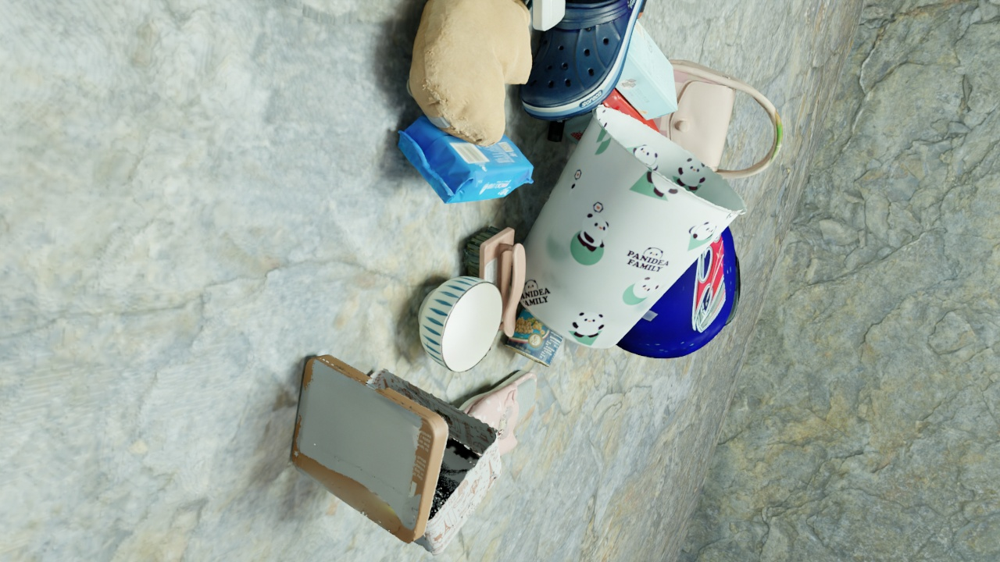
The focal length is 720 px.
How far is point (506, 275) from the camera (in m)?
0.894
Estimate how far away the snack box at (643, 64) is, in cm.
97.7
